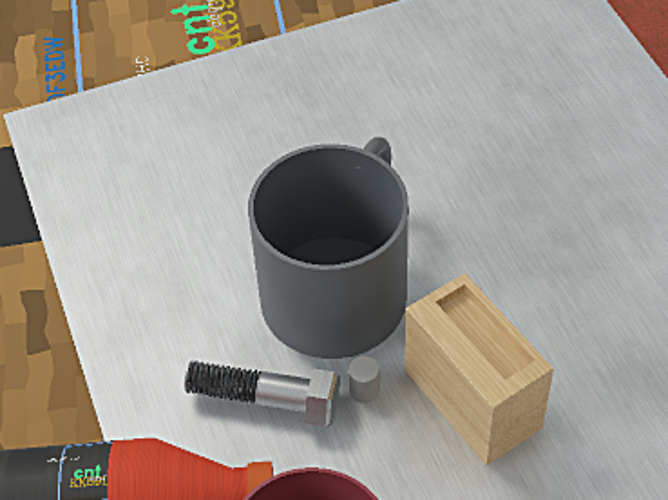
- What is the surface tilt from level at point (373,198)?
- 90°
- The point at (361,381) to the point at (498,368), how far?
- 3 inches
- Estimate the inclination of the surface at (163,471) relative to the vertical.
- 64°
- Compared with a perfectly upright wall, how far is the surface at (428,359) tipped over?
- 0°
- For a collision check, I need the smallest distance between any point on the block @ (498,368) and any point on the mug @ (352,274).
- 1 inch
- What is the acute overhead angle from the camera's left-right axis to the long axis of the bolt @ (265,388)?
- 12°
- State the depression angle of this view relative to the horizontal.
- 53°
